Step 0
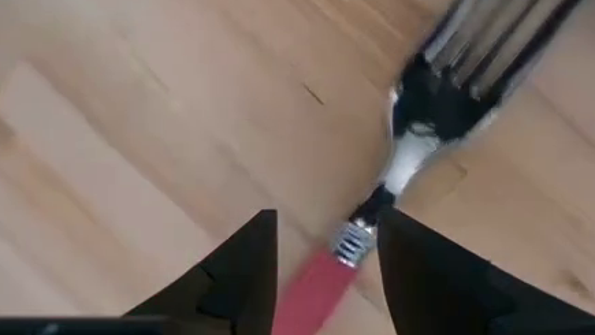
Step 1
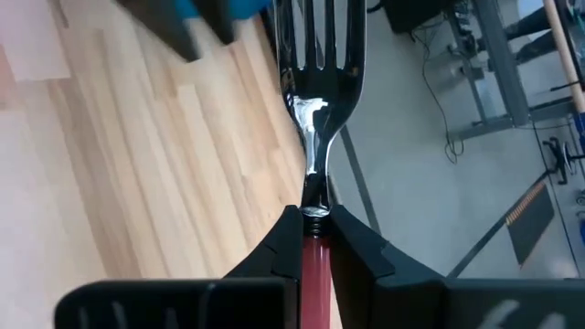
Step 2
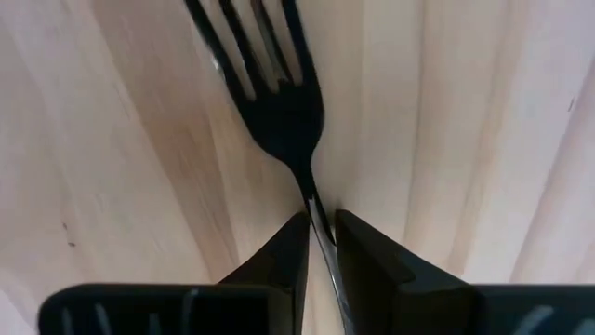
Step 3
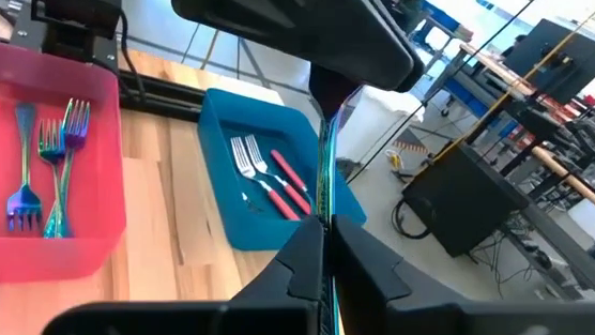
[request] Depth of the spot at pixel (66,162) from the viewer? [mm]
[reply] 371 millimetres
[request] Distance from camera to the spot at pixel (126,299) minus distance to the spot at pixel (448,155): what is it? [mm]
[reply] -1956 millimetres
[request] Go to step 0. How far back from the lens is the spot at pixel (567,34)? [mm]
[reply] 114 millimetres
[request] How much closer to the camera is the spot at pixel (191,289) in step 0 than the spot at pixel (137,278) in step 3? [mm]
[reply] 258 millimetres
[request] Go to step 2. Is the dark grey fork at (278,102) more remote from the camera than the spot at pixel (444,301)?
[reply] Yes
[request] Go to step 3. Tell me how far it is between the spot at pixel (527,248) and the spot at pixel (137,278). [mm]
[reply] 2776 millimetres
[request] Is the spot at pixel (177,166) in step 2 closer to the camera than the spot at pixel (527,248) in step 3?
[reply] Yes
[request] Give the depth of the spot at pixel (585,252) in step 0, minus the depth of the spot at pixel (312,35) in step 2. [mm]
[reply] 44 millimetres
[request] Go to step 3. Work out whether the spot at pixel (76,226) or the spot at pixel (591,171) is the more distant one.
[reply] The spot at pixel (591,171)
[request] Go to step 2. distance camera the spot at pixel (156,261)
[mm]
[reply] 112 millimetres
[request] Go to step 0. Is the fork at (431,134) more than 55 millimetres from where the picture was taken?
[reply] Yes
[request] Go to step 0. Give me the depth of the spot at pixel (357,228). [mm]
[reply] 133 millimetres
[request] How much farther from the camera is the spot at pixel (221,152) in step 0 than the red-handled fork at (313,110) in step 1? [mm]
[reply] 39 millimetres
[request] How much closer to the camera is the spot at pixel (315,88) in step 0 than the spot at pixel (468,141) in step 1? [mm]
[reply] 2550 millimetres
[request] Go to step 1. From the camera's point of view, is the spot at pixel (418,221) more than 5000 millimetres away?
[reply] No
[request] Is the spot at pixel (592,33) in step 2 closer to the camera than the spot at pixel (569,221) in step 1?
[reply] Yes
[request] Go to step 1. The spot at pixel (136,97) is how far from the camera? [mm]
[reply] 315 millimetres
